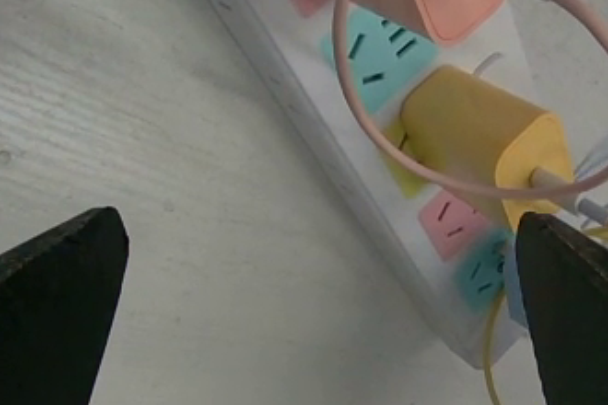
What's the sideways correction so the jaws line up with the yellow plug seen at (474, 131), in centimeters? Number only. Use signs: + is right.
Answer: 4.3
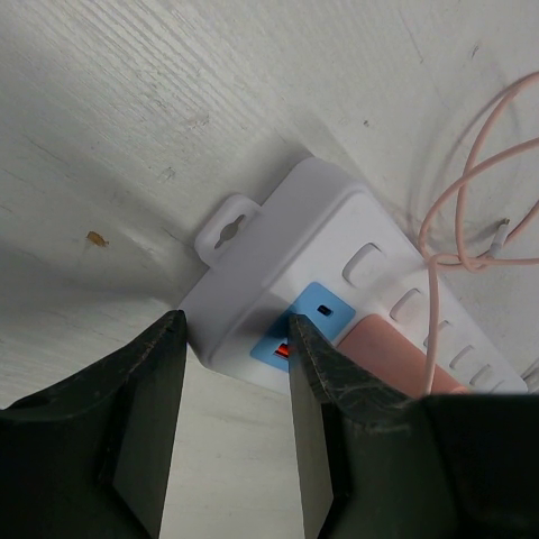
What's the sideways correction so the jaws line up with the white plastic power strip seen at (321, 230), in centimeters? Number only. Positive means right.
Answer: 2.6
